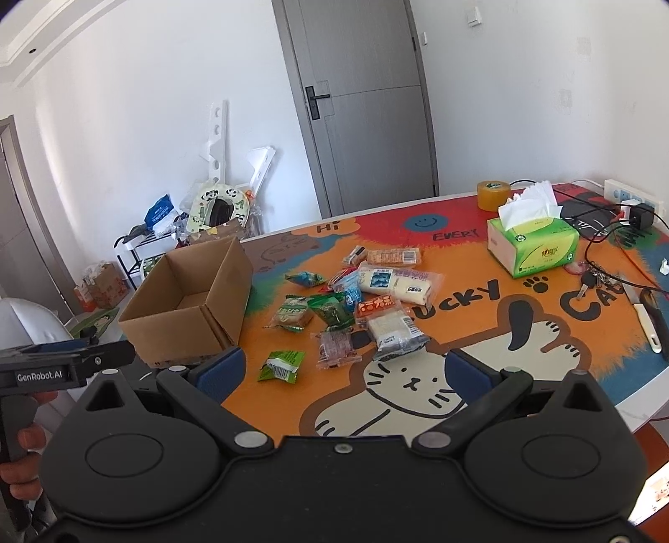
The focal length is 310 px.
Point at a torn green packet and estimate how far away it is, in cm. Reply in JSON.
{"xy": [281, 365], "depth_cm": 33.2}
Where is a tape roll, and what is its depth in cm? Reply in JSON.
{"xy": [494, 194], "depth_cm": 59.7}
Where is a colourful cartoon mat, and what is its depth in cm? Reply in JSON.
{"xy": [481, 300], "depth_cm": 39.5}
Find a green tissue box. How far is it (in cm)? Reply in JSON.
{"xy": [533, 239], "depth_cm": 38.2}
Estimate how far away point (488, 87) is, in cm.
104.2
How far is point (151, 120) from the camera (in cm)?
165.3
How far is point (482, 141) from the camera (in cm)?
128.5
